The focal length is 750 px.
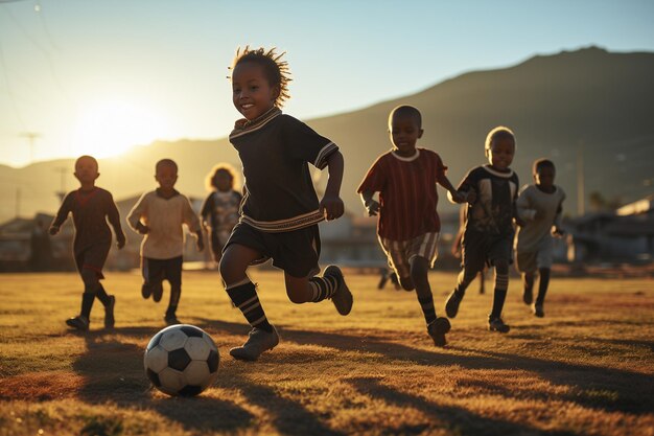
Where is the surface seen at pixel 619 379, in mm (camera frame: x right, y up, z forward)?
(1810, -998, 4664)

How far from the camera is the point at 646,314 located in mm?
10383

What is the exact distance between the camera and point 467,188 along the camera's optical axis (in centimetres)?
781

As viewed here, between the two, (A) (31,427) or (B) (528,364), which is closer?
(A) (31,427)

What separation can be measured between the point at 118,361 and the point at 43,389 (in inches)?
51.7

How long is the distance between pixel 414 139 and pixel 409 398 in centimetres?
337

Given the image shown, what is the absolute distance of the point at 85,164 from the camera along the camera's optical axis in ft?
28.3

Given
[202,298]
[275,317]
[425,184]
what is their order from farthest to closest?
[202,298], [275,317], [425,184]

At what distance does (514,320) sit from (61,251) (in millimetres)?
44591

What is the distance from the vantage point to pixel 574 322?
904cm

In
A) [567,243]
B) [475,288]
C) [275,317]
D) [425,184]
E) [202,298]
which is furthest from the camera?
[567,243]

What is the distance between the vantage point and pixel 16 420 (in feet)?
11.4

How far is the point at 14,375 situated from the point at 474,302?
963 centimetres

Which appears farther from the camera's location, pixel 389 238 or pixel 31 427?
pixel 389 238

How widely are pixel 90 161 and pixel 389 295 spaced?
30.3 ft

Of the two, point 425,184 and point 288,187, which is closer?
point 288,187

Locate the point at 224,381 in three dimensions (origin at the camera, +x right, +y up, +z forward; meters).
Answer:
(-0.65, -1.03, 4.76)

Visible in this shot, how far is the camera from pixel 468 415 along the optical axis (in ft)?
11.5

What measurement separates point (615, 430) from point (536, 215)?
6.19 m

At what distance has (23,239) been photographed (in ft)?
190

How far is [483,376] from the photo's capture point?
15.7 ft

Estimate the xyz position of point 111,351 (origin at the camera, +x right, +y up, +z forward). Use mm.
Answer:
(-1844, -1143, 6430)

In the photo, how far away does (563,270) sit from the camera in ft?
122
